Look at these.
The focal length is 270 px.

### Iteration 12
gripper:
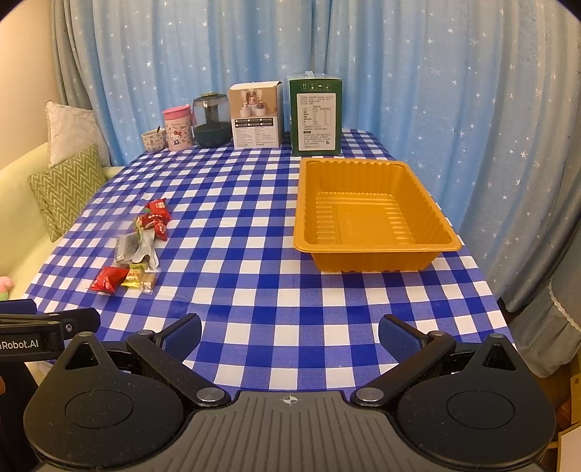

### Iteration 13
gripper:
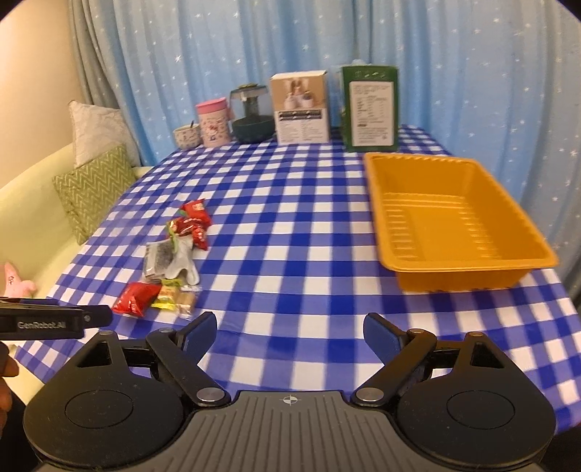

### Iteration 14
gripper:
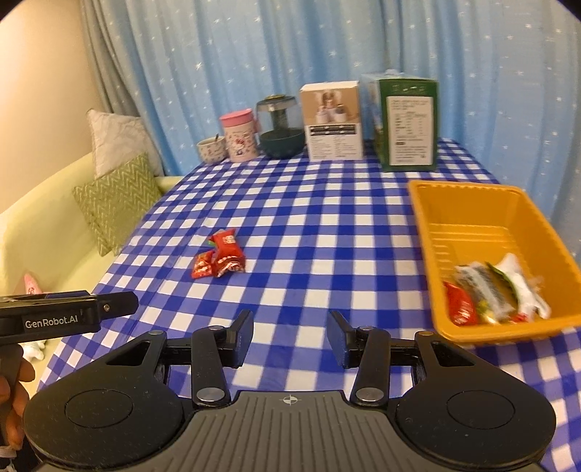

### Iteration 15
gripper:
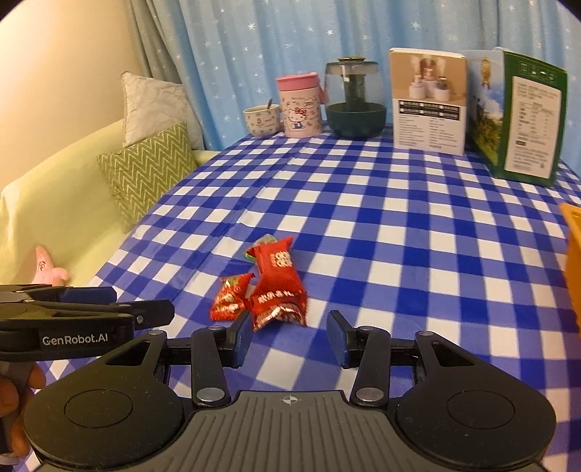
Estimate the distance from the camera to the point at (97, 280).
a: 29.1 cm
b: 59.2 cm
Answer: a: 29.1 cm
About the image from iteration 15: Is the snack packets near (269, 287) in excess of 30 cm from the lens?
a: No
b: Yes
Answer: a: No
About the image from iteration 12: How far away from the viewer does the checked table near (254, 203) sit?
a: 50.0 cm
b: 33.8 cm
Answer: a: 50.0 cm
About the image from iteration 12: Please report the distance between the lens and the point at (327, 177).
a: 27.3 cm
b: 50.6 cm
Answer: b: 50.6 cm
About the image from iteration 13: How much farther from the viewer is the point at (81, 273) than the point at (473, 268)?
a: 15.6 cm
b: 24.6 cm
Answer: a: 15.6 cm
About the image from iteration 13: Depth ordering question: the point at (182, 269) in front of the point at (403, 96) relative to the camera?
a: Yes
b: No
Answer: a: Yes
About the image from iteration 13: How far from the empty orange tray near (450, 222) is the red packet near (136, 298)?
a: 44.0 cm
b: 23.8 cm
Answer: a: 44.0 cm
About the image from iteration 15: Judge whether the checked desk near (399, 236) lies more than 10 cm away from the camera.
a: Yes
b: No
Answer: a: Yes
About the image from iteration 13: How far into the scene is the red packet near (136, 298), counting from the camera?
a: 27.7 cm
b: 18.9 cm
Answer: a: 27.7 cm
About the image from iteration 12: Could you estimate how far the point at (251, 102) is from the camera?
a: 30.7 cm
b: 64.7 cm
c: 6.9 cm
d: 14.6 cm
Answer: b: 64.7 cm
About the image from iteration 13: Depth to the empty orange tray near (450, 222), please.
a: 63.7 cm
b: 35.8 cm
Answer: b: 35.8 cm
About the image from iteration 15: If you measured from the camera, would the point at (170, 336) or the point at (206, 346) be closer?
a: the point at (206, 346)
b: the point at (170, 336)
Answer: a: the point at (206, 346)
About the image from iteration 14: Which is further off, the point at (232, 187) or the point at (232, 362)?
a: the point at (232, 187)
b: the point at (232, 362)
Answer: a: the point at (232, 187)
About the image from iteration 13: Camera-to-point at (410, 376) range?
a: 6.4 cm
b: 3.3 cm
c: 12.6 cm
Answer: a: 6.4 cm
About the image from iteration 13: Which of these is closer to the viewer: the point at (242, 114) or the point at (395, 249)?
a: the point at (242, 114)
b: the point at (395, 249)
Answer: b: the point at (395, 249)
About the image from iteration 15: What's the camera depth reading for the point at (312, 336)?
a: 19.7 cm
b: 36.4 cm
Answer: a: 19.7 cm
